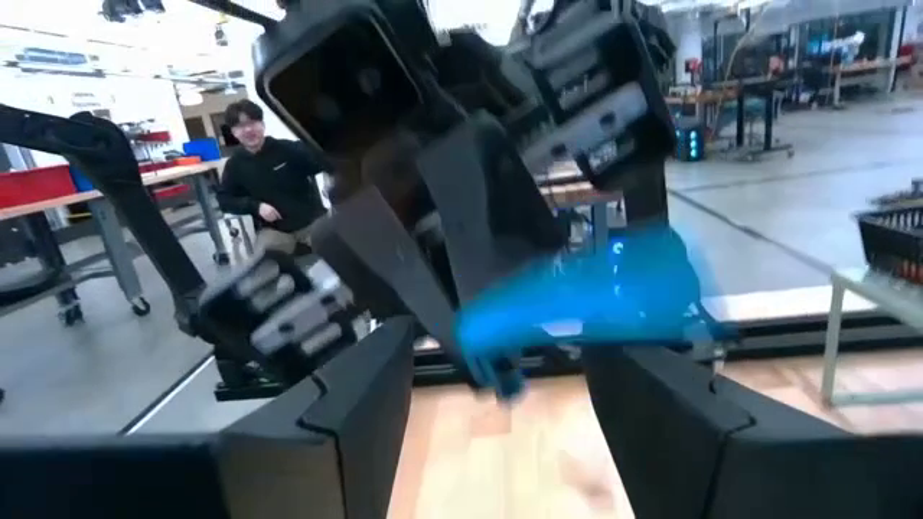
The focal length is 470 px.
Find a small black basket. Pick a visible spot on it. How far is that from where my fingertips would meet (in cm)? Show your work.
Where the fingertips would meet: at (504, 337), depth ≈ 10.9 cm
Small black basket: at (891, 225), depth ≈ 42.2 cm
Forward = object depth − fingertip depth = 42.2 − 10.9 = 31.3 cm
Right of the fingertips ≈ 38.2 cm
Down from the fingertips ≈ -4.7 cm
Distance = √(forward² + right² + down²) = √(31.3² + 38.2² + (-4.7)²) = 49.6 cm
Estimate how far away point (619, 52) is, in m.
0.168
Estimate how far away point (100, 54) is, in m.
4.358
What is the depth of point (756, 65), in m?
4.881
